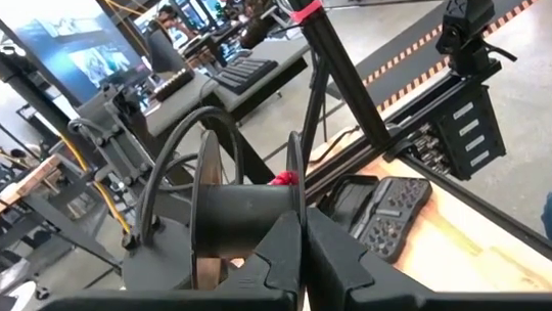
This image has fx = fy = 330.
**Question:** For this photo, is the surface at (102, 51) or the surface at (7, 141) closer to the camera?
Options: the surface at (102, 51) | the surface at (7, 141)
**Answer:** the surface at (102, 51)

**Question:** Is the surface at (534, 55) less than 100 cm away from where the picture was taken?
Options: No | Yes
**Answer:** No

**Question:** Depth-wise, which is further back, the surface at (476, 147) or the surface at (179, 1)?
Options: the surface at (476, 147) | the surface at (179, 1)
**Answer:** the surface at (179, 1)

**Question:** I'm wondering how far the surface at (102, 51) is from the surface at (476, 147).
Options: 361 cm | 206 cm | 118 cm
**Answer:** 118 cm

**Question:** What distance is the surface at (187, 237) from the camera at?
Options: 14 cm | 23 cm
**Answer:** 23 cm

